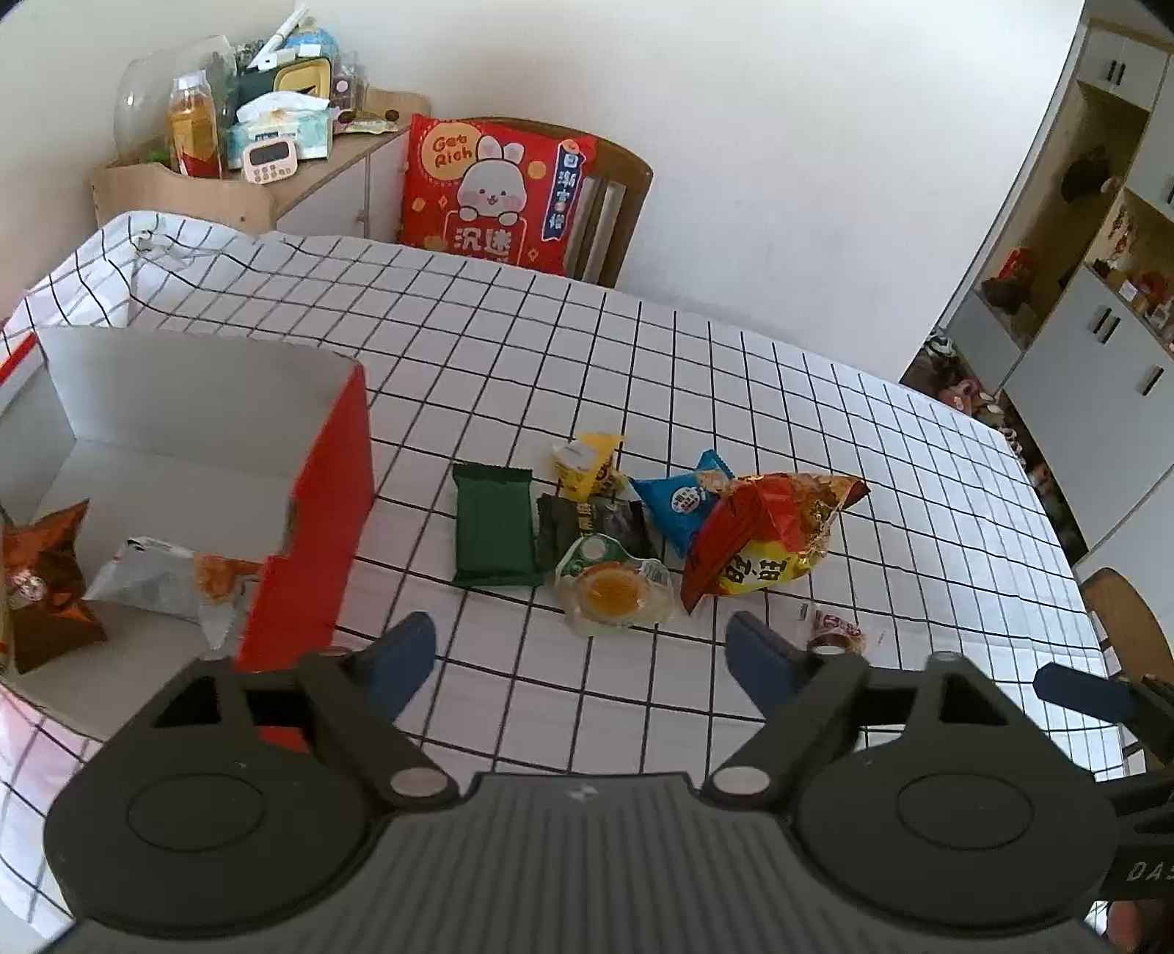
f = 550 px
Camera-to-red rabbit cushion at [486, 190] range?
88 centimetres
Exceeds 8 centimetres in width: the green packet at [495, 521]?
no
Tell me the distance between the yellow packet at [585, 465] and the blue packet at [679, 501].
6 centimetres
